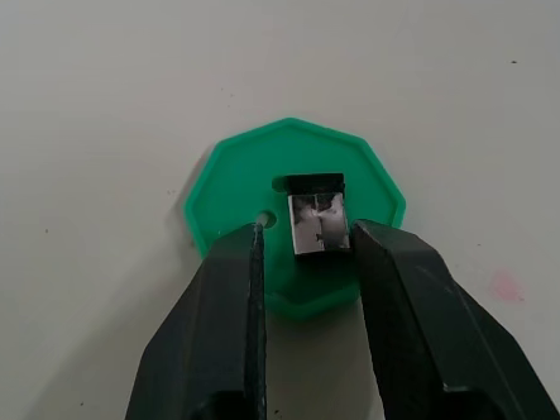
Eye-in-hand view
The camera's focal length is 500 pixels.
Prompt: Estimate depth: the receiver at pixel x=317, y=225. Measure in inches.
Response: 4.3

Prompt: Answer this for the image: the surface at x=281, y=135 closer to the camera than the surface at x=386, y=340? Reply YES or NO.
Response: NO

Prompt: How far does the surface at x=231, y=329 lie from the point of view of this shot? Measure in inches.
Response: 2.5

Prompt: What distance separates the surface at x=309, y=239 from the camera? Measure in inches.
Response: 4.2

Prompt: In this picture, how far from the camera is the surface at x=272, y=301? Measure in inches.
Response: 4.0

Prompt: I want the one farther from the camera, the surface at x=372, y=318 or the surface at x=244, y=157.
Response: surface at x=244, y=157

